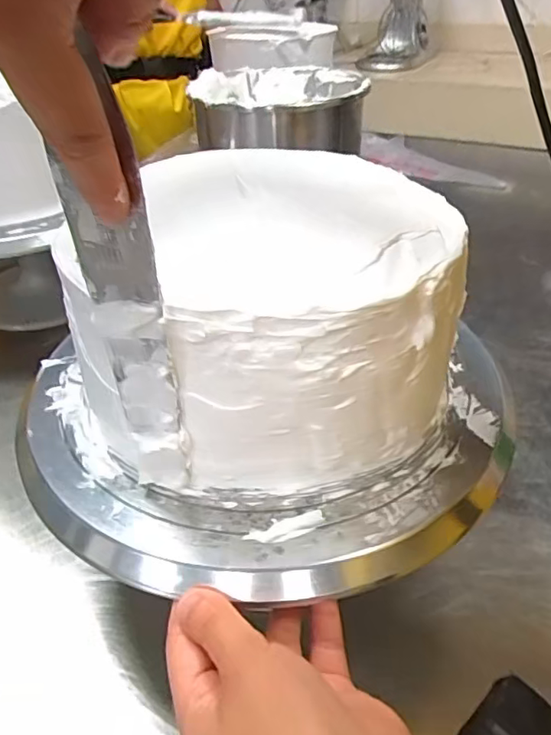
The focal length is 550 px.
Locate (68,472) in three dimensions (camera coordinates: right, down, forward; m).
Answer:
(-0.107, 0.055, 0.286)

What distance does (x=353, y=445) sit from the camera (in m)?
0.26

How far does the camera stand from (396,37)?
1728 millimetres

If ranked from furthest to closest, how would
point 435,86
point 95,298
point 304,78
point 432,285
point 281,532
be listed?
1. point 435,86
2. point 304,78
3. point 281,532
4. point 432,285
5. point 95,298

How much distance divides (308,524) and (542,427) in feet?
1.06

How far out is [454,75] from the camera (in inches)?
67.82

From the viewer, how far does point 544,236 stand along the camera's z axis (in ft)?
5.02

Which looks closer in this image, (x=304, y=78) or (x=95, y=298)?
(x=95, y=298)

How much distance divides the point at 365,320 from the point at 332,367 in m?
0.02

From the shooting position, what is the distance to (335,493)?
10.71 inches

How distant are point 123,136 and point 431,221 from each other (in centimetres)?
15.8

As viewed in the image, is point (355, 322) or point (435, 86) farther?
point (435, 86)

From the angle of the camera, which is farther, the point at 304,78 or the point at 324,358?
the point at 304,78

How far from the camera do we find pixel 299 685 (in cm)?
19.8

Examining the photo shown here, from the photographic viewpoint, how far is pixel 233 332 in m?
0.22

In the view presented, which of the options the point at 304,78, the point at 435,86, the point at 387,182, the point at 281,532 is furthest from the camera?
the point at 435,86

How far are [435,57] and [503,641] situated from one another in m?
1.93

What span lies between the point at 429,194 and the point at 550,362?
34.6cm

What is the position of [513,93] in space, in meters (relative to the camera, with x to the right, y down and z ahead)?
(0.750, -0.861, 1.734)

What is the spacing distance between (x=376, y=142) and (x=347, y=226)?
3.150 feet

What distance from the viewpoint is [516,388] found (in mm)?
535

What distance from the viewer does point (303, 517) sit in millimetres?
261

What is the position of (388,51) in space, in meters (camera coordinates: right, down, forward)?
(0.359, -1.004, 1.752)
